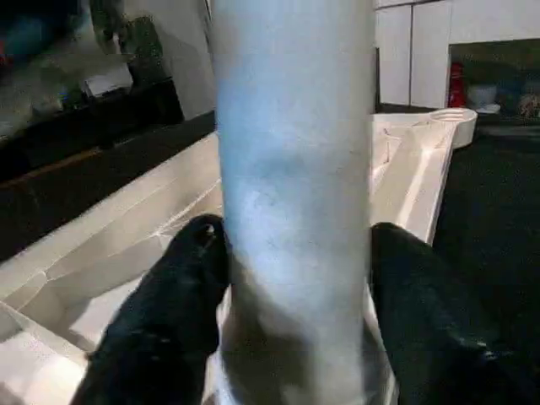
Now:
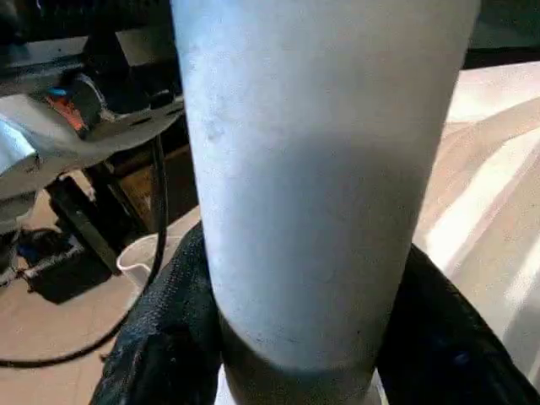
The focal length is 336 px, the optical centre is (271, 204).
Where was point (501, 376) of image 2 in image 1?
on the gripper
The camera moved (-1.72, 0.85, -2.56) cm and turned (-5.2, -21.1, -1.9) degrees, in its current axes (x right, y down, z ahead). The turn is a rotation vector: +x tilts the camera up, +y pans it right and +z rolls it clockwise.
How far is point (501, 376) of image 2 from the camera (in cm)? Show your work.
Match in image 1: it moves with the camera, so can't triangulate
Depth ≈ 5.7 cm
